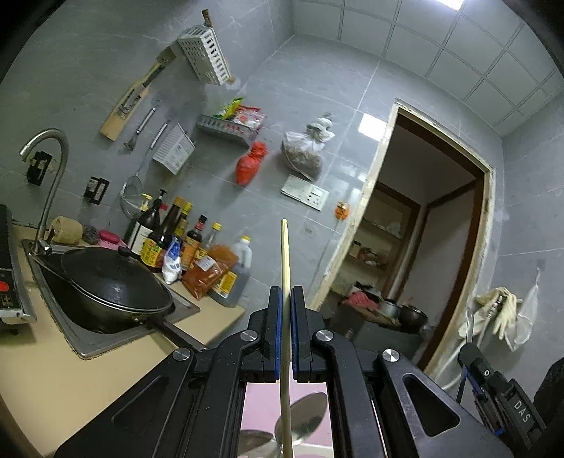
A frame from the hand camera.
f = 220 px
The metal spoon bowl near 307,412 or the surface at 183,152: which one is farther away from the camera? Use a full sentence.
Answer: Of the metal spoon bowl near 307,412 and the surface at 183,152, the more remote from the camera is the surface at 183,152.
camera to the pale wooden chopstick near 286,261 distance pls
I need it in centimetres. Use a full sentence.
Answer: The camera is separated from the pale wooden chopstick near 286,261 by 14.6 centimetres.
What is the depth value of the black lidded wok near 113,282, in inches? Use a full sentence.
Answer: Measured from the camera, the black lidded wok near 113,282 is 12.8 inches away.
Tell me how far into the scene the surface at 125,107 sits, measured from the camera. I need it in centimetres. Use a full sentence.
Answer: The z-distance from the camera to the surface at 125,107 is 42.3 centimetres.
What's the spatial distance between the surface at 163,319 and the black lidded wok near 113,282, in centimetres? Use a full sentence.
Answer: A string stretched from the surface at 163,319 to the black lidded wok near 113,282 would measure 13.2 centimetres.
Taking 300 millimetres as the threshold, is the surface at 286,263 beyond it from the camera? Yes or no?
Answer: No
